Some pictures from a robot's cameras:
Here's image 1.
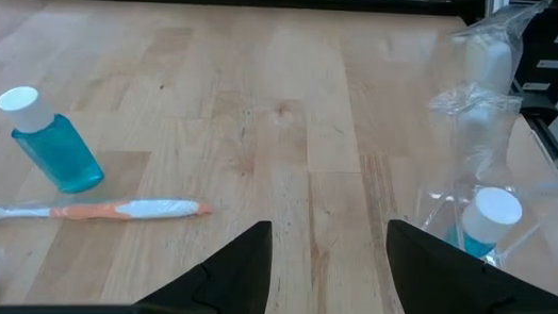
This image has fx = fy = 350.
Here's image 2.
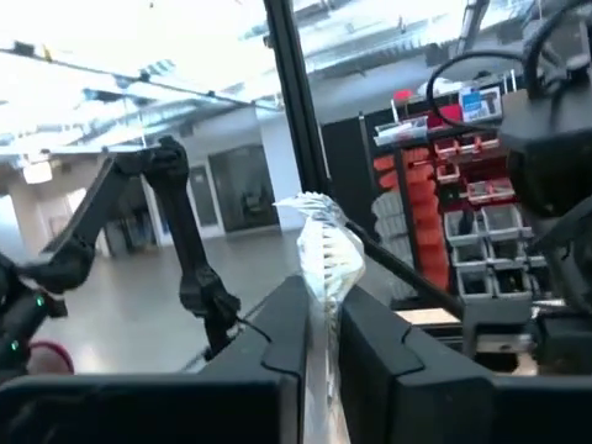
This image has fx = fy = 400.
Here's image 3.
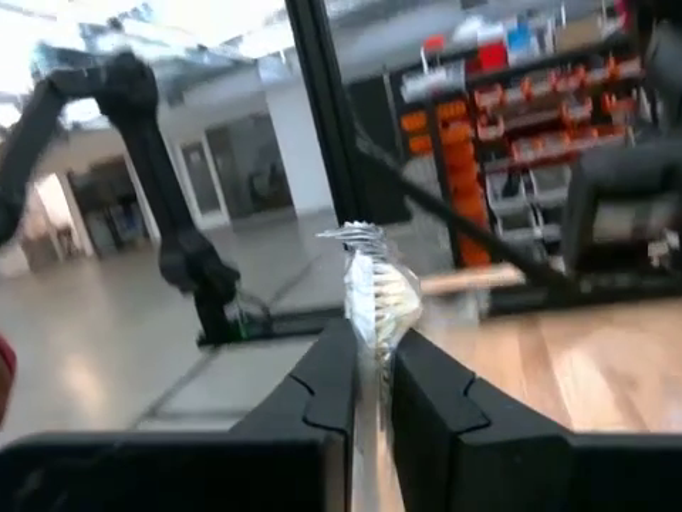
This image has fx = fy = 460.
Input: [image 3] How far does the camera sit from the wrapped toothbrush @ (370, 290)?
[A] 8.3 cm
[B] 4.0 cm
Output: A
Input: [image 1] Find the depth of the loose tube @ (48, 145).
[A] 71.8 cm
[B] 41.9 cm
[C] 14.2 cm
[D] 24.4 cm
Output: D
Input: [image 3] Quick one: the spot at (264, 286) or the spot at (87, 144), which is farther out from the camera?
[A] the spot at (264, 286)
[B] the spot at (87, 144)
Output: B
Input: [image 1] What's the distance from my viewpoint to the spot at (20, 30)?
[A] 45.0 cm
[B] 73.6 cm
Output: A
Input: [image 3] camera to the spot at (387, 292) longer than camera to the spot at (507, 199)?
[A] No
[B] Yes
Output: A
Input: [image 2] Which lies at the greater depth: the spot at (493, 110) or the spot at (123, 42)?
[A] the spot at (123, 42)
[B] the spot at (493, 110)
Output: A
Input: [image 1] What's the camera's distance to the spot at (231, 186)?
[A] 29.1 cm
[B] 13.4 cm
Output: A
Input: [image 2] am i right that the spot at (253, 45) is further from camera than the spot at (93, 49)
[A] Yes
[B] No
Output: A
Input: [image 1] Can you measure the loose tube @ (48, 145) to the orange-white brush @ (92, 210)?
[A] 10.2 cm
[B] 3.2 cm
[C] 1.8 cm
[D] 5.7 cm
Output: D
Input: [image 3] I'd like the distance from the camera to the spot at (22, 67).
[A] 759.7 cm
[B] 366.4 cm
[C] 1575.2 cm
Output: B
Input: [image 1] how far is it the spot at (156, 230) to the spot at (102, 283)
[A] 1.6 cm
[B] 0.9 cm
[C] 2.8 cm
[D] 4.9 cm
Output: D
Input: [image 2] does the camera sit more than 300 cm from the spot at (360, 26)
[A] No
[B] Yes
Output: B
